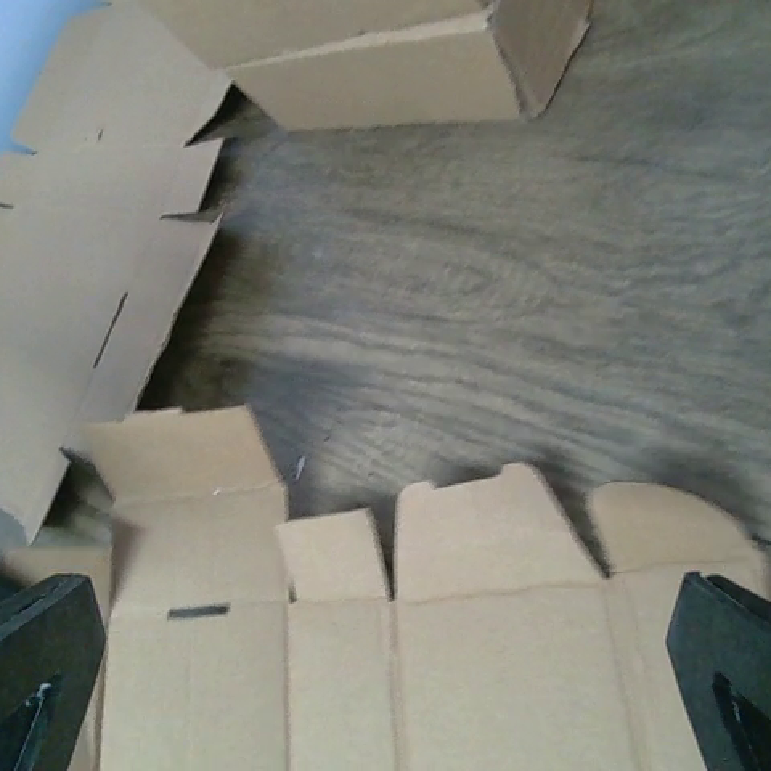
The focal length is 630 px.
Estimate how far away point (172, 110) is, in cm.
49.9
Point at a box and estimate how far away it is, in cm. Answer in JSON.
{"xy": [513, 657], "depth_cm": 23.7}
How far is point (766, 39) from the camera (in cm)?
25.8
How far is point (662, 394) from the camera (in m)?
0.237
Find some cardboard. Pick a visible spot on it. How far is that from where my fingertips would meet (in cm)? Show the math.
Where the fingertips would meet: at (386, 611), depth ≈ 9.5 cm
Cardboard: at (487, 65), depth ≈ 28.2 cm
Forward = object depth − fingertip depth = 28.2 − 9.5 = 18.7 cm
Right of the fingertips ≈ 4.9 cm
Down from the fingertips ≈ -18.0 cm
Total distance = √(forward² + right² + down²) = √(18.7² + 4.9² + (-18.0)²) = 26.4 cm
